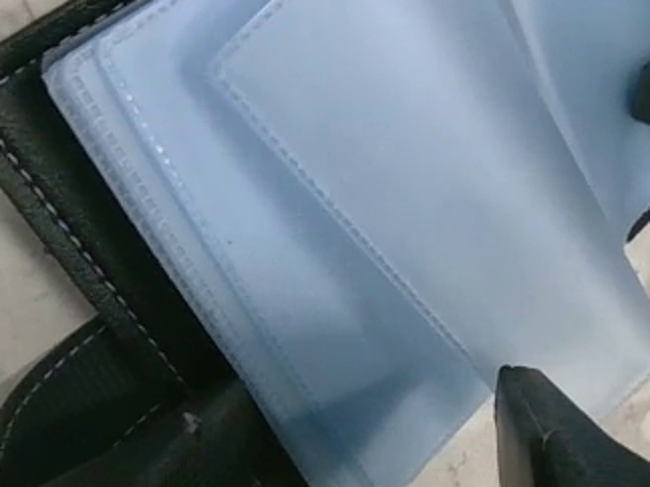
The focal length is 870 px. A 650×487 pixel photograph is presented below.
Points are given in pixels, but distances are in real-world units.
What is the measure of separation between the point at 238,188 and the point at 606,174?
0.09 meters

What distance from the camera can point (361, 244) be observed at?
0.14 meters

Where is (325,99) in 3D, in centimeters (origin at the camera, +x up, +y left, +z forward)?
(2.2, 0.0, 13.4)

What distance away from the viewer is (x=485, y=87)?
0.479 ft

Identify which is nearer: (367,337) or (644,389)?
(367,337)

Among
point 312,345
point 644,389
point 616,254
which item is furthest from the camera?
point 644,389

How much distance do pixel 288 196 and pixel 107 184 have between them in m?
0.03

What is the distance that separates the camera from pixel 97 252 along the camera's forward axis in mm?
133

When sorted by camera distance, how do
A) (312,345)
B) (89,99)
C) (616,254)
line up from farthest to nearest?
(616,254), (312,345), (89,99)

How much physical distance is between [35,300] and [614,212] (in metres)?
0.12

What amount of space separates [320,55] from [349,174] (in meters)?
0.02

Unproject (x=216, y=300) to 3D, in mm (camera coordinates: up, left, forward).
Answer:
(-9, 16, 133)

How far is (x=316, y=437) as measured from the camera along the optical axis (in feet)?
0.48

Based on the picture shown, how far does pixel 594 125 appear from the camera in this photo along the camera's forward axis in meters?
0.18

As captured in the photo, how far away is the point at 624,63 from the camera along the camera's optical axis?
0.18 meters

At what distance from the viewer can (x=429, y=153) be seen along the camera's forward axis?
14.4 cm

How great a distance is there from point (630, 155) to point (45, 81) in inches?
4.80

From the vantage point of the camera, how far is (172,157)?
0.12 metres

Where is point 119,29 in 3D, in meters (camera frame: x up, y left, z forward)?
(0.028, 0.026, 0.118)

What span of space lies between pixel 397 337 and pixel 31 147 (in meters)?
0.07

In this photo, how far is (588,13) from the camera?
167 millimetres

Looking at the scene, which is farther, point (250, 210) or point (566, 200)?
point (566, 200)

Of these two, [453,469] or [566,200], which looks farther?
[453,469]
